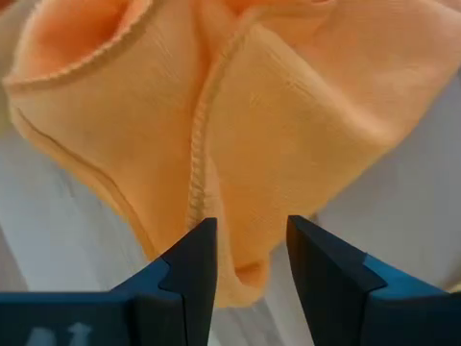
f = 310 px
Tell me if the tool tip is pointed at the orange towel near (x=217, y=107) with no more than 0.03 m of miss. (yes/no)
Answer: no
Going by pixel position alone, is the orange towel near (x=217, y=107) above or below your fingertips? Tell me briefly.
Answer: In the picture, the orange towel near (x=217, y=107) is above the fingertips.
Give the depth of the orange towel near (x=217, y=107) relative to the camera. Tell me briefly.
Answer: The orange towel near (x=217, y=107) is at a depth of 0.117 m.
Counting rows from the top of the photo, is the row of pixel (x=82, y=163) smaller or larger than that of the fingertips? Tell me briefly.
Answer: The row number is smaller for pixel (x=82, y=163).
